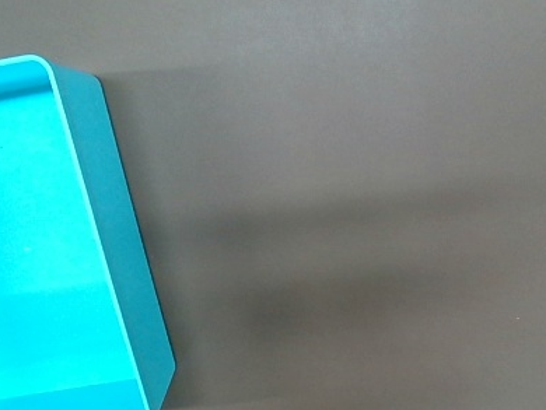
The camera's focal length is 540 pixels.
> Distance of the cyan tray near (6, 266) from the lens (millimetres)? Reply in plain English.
The distance between the lens and the cyan tray near (6, 266) is 554 mm.
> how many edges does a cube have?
a cube has twelve edges.
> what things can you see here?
a bright blue tray, a plain grey surface
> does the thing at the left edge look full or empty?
the part of it in view looks empty.
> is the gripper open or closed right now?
can't tell, gripper isn't visible
